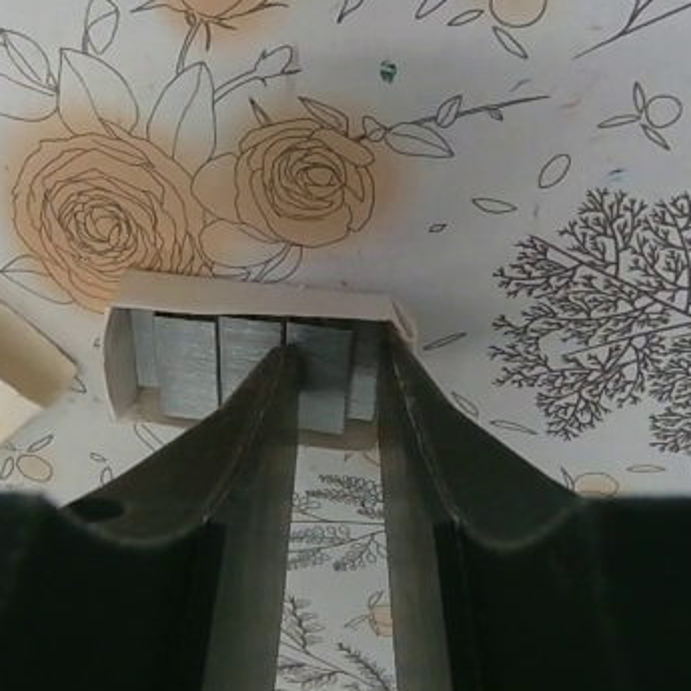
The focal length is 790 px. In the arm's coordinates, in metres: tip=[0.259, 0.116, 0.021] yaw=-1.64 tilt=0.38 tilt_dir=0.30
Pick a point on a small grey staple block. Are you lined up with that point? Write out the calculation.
Small grey staple block: at (187, 341)
Where the gripper would land: (345, 331)
Error right in the picture ≈ -0.034 m
Error up in the picture ≈ -0.005 m
Picture right, in the arm's axes = (cos(yaw), sin(yaw)) = (cos(-1.64), sin(-1.64)) = (-0.069, -0.998)
Picture up, in the arm's axes = (-sin(yaw), cos(yaw)) = (0.998, -0.069)
Move = error right × picture right + error up × picture up = -0.034 × (-0.069, -0.998) + (-0.005) × (0.998, -0.069) = (-0.003, 0.034) m
Goal = tip + move = (0.259, 0.116) + (-0.003, 0.034) = (0.256, 0.150) m
Distance to move = √((-0.003)² + 0.034²) = 0.034 m
Lined up (within 0.02 m)? 0.034 ≥ 0.02, so no
